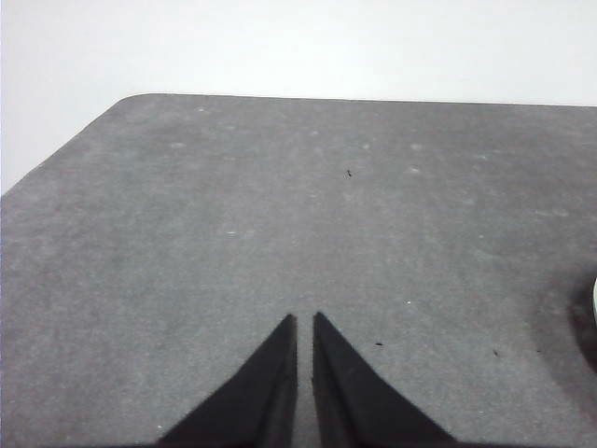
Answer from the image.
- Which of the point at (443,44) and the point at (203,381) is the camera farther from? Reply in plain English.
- The point at (443,44) is further away.
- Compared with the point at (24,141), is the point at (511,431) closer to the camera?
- yes
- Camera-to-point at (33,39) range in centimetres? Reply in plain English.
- It's roughly 66cm from the lens.
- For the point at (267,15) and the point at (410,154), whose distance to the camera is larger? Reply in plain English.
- Looks like the point at (267,15).
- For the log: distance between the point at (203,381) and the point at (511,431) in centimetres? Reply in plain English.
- That's roughly 17cm.
